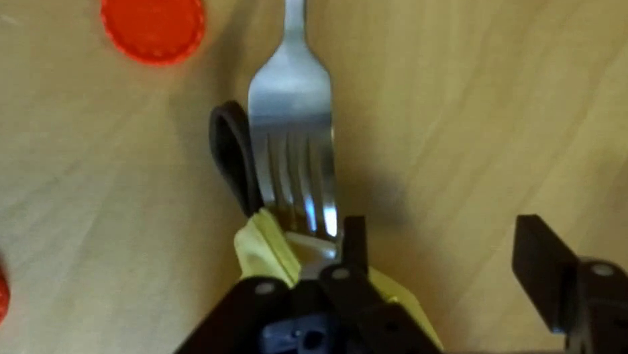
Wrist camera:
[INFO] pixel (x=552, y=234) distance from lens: 0.141m
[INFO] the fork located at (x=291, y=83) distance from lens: 0.158m
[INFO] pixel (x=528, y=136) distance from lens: 0.196m
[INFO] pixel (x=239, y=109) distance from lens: 0.170m
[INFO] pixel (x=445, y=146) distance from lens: 0.192m
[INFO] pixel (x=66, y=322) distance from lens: 0.184m
